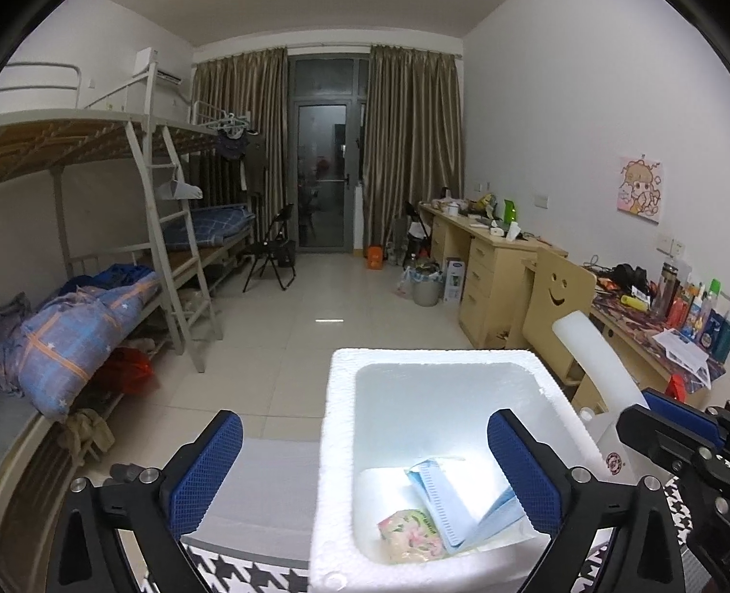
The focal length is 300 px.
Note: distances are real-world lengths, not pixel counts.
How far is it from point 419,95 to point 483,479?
3.775 m

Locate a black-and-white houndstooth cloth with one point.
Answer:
(246, 583)

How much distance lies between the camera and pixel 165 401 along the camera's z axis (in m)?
1.268

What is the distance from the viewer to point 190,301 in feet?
5.914

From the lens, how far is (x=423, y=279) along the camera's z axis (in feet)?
7.740

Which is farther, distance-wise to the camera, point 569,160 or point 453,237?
point 453,237

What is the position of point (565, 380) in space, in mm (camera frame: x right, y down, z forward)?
(761, 298, 907)

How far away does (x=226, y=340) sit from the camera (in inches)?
73.60

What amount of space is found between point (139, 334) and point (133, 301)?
747 millimetres

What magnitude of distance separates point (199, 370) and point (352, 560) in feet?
5.799

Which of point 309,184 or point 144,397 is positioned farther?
point 309,184

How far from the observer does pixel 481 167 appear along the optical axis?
109.60 inches

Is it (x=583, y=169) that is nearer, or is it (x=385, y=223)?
(x=583, y=169)

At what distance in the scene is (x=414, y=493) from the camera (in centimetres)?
23.0

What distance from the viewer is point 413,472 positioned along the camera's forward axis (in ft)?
0.798

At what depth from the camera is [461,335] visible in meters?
2.039

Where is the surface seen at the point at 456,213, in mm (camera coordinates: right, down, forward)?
(787, -733, 2439)

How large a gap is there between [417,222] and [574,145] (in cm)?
179.2
